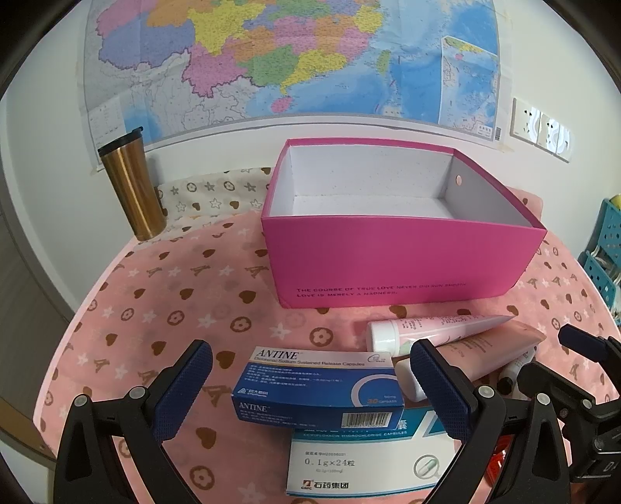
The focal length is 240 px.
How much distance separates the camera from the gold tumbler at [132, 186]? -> approx. 11.4 inches
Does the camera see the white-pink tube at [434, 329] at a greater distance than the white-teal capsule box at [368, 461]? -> yes
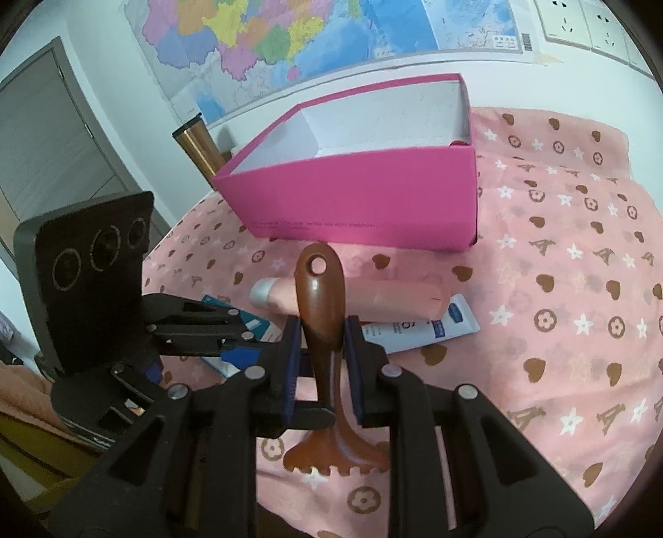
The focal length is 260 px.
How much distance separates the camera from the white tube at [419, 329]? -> approx. 6.3 inches
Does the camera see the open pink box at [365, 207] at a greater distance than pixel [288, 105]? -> no
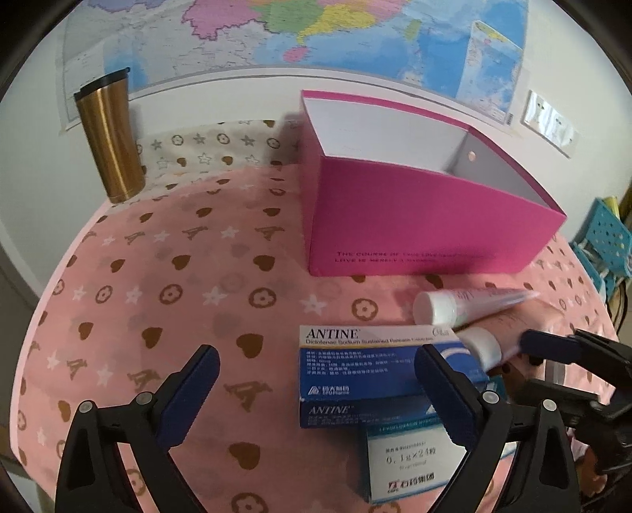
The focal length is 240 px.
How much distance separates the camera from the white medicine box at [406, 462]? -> approx. 3.9 inches
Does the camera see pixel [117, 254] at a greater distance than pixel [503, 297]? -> yes
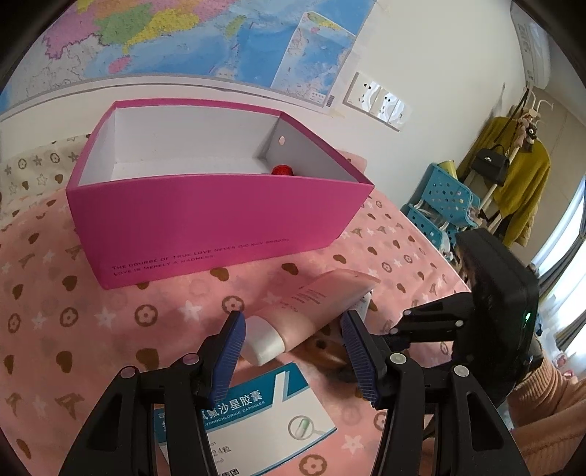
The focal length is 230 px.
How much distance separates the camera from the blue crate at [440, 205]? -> approx. 30.3 inches
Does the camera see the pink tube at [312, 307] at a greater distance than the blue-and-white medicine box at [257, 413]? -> yes
